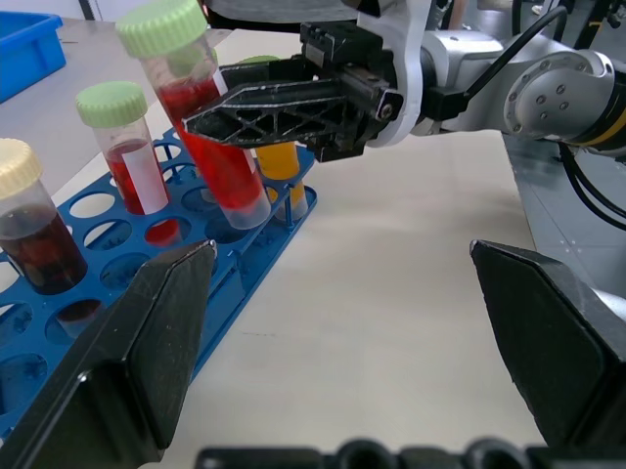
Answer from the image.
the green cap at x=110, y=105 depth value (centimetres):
19
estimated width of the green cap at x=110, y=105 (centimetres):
3
